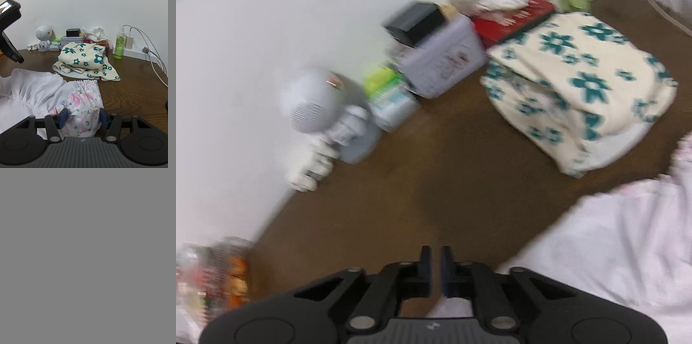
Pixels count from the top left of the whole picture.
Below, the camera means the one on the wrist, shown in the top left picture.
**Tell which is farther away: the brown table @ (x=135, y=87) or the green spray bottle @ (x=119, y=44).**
the green spray bottle

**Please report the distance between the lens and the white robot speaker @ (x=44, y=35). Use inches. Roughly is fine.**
about 15 in

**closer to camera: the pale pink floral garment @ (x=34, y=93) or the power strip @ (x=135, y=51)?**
the pale pink floral garment

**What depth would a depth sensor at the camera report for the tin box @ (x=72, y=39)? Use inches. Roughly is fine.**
about 15 in

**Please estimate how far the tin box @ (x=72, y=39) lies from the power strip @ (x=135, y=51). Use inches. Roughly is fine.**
about 11 in

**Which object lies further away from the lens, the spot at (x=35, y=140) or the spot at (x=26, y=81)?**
the spot at (x=26, y=81)

